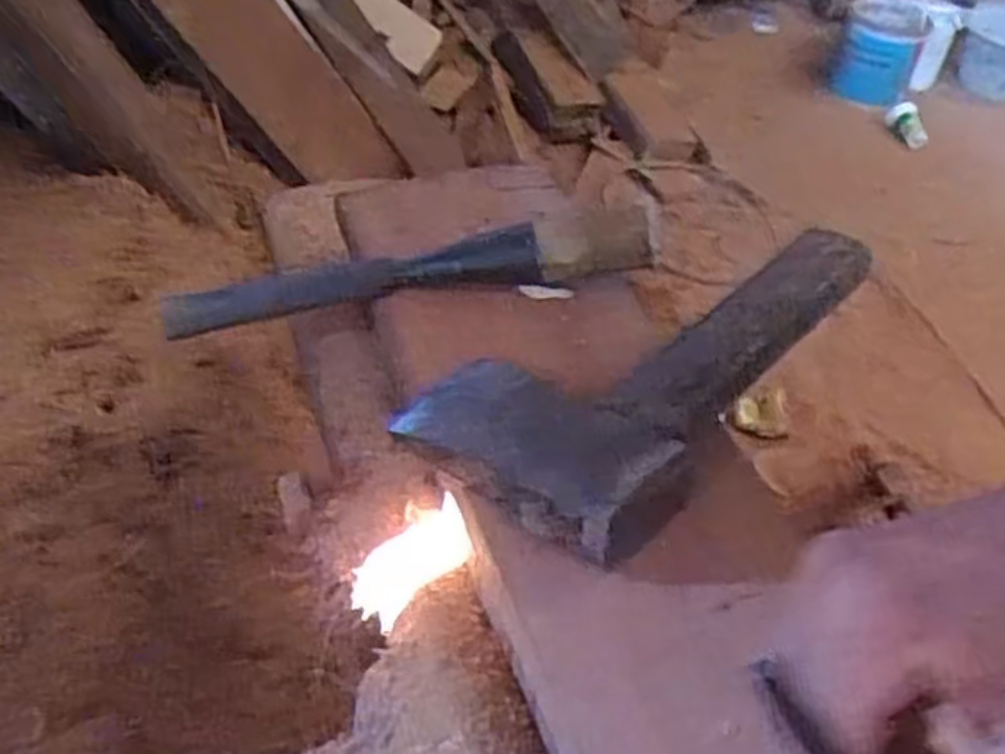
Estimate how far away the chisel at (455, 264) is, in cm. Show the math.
Endpoints: (162, 326), (651, 230)
Actual size ≈ 24.4 cm
Size in the image = sqrt((651 - 162)^2 + (326 - 230)^2) = 498 px
Focal length ≈ 1030 px
Distance from the camera = focal length * actual size / size in the image = 1030 * 24.4 / 498 = 50.5 cm
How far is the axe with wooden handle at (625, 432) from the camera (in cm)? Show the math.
Endpoints: (396, 438), (871, 252)
Actual size ≈ 23.2 cm
Size in the image = sqrt((871 - 396)^2 + (438 - 252)^2) = 510 px
Distance from the camera = focal length * actual size / size in the image = 1030 * 23.2 / 510 = 46.9 cm
